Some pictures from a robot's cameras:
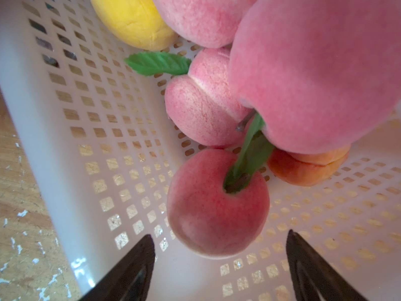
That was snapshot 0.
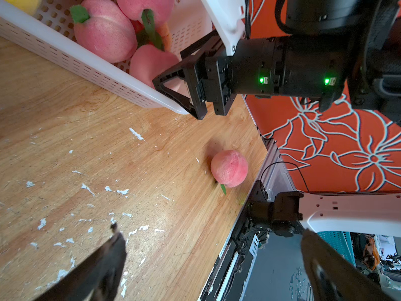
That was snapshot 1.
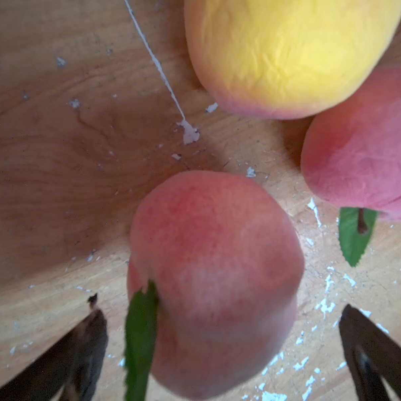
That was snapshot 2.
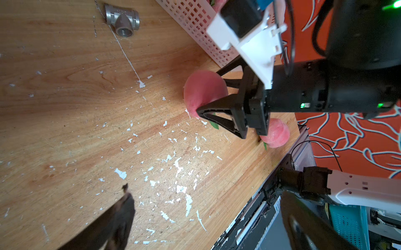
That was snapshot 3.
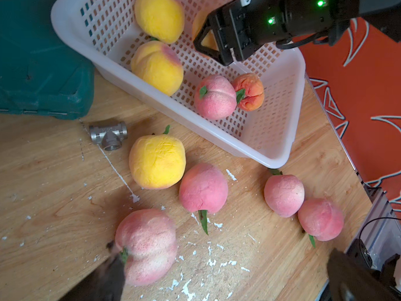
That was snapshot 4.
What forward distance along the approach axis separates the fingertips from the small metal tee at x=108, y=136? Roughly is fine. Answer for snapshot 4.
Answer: 19 centimetres
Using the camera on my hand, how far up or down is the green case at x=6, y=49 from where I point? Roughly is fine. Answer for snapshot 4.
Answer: Up by 9 centimetres
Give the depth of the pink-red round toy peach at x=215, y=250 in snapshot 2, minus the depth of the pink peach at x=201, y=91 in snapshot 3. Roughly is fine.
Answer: -16 centimetres
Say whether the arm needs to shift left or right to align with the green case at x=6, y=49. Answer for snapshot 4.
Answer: Left
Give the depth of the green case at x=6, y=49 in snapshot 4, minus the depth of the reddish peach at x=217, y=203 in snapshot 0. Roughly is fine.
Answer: 12 centimetres
